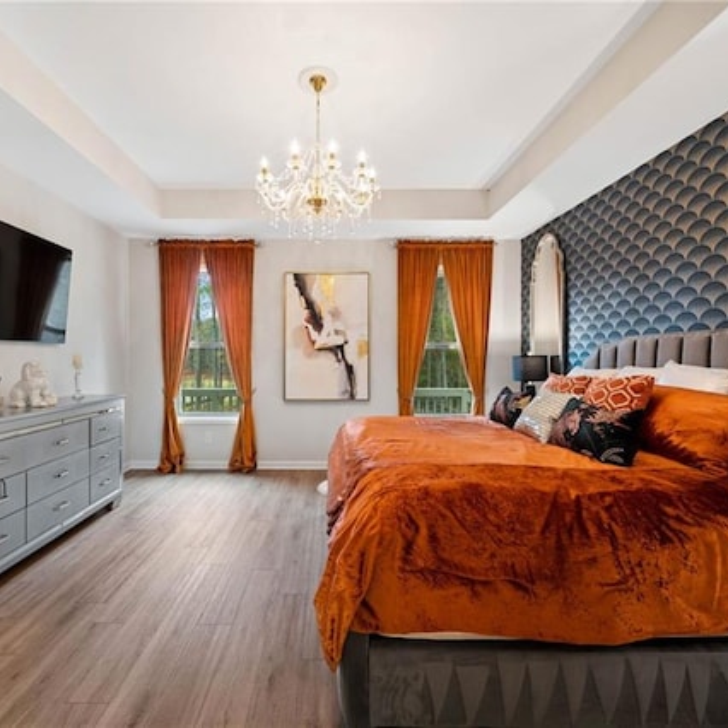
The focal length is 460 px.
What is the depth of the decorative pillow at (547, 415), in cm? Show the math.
Endpoints: (569, 393), (539, 442)
Actual size ≈ 31.8 cm
Apparent size = √((569 − 539)² + (442 − 393)²) = 57 px
Distance = focal length × actual size ÷ apparent size = 460 × 31.8 ÷ 57 = 256.6 cm
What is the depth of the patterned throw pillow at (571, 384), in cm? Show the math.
Endpoints: (543, 384), (588, 386)
Actual size ≈ 26.8 cm
Apparent size = √((588 − 543)² + (386 − 384)²) = 45 px
Distance = focal length × actual size ÷ apparent size = 460 × 26.8 ÷ 45 = 274.0 cm
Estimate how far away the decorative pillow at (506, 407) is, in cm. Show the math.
Endpoints: (523, 388), (500, 424)
Actual size ≈ 29.5 cm
Apparent size = √((523 − 500)² + (424 − 388)²) = 43 px
Distance = focal length × actual size ÷ apparent size = 460 × 29.5 ÷ 43 = 315.6 cm
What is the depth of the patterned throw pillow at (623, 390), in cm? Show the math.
Endpoints: (583, 394), (652, 391)
Actual size ≈ 33.7 cm
Apparent size = √((652 − 583)² + (394 − 391)²) = 69 px
Distance = focal length × actual size ÷ apparent size = 460 × 33.7 ÷ 69 = 224.7 cm
